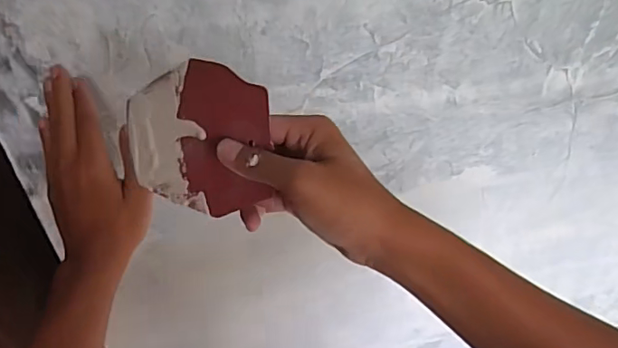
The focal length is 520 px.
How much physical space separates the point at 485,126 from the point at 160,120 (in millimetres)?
425

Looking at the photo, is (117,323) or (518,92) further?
(117,323)

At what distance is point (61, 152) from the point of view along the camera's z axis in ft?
1.41

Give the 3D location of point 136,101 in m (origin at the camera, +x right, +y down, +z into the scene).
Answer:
(-0.115, -0.048, 0.343)

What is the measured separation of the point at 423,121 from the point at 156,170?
0.34 m

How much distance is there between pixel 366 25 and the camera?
19.59 inches

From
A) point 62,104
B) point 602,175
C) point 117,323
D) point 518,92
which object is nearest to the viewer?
point 62,104

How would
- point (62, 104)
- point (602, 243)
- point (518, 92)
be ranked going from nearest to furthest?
point (62, 104)
point (518, 92)
point (602, 243)

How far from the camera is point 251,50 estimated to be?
486 millimetres

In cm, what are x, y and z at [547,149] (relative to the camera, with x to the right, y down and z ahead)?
(31.0, -3.2, 67.1)

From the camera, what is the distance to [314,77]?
52.2cm

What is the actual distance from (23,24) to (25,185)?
0.571 feet

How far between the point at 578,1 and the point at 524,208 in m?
0.31

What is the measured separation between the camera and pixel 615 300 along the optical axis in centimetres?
100.6

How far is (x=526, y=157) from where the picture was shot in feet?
2.20

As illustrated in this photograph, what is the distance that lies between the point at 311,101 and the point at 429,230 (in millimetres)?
261

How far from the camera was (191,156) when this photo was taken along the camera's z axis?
1.122ft

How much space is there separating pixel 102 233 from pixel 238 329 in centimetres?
43.1

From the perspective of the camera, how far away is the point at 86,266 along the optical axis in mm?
398

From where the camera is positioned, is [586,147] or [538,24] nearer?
[538,24]

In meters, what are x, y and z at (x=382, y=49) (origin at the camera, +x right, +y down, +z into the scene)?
(0.074, -0.125, 0.519)

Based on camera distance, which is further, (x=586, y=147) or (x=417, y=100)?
(x=586, y=147)

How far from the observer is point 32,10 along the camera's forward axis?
419 mm
